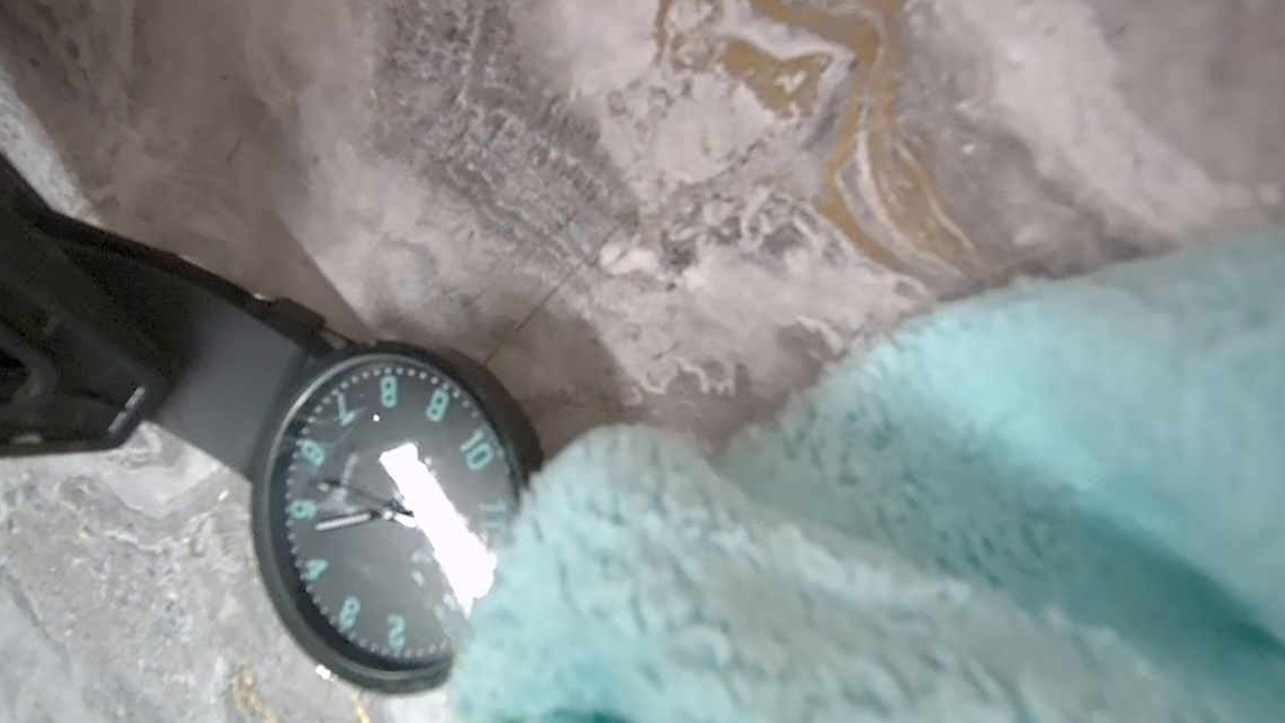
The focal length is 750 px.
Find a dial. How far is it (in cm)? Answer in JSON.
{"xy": [391, 467], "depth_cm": 9.7}
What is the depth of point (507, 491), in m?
0.094
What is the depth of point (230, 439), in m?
0.104
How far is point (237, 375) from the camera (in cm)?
10.1
